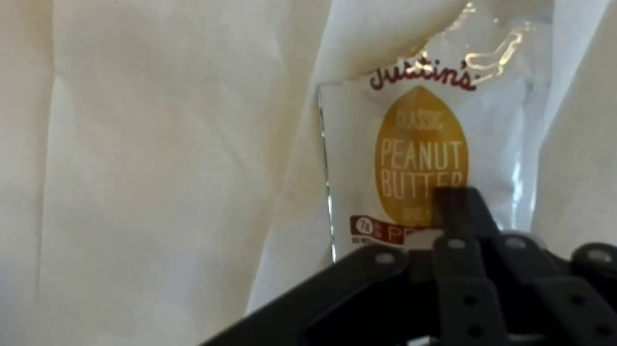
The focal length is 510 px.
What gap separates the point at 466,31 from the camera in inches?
5.70

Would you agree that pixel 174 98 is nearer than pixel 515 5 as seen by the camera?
No

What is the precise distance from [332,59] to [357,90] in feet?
0.042

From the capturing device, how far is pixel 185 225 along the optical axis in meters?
0.194

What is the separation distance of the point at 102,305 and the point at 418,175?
0.454 feet

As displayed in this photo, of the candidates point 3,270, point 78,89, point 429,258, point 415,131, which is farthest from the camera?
point 3,270

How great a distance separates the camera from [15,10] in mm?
167

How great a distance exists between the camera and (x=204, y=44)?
0.164 m

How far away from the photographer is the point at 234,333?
0.321 feet

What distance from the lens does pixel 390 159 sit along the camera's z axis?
16.0cm

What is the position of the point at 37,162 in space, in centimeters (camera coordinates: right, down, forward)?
(-9.3, -0.4, 19.0)

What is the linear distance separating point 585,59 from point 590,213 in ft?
0.182

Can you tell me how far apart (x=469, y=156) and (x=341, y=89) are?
45mm

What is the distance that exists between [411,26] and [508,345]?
101mm

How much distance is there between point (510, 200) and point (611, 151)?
4.0 cm

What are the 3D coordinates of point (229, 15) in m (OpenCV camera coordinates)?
(-0.024, -0.048, 0.159)

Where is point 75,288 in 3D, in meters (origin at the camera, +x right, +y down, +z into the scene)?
(-0.090, 0.045, 0.213)

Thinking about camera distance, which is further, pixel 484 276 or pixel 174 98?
pixel 174 98

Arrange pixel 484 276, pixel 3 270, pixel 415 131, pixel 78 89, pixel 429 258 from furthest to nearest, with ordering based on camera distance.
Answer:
pixel 3 270, pixel 78 89, pixel 415 131, pixel 429 258, pixel 484 276

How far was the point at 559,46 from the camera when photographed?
15.0cm

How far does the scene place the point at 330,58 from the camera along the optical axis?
0.160 m

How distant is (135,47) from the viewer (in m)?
0.167

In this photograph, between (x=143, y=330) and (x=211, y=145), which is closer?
(x=211, y=145)
